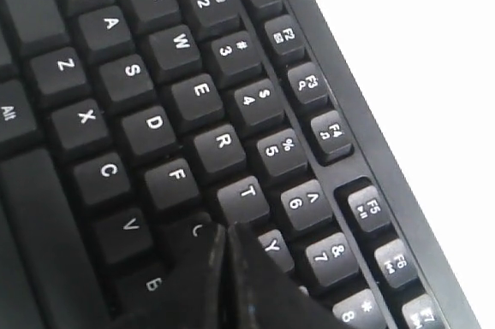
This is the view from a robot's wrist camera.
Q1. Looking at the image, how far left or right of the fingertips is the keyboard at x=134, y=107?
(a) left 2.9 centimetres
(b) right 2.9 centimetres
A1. (a) left 2.9 centimetres

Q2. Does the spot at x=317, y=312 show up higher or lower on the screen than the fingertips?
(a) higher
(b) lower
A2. (b) lower

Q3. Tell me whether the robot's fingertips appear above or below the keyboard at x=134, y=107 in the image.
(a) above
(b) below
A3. (b) below

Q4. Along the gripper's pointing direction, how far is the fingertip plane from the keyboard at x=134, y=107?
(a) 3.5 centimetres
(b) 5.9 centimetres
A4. (a) 3.5 centimetres

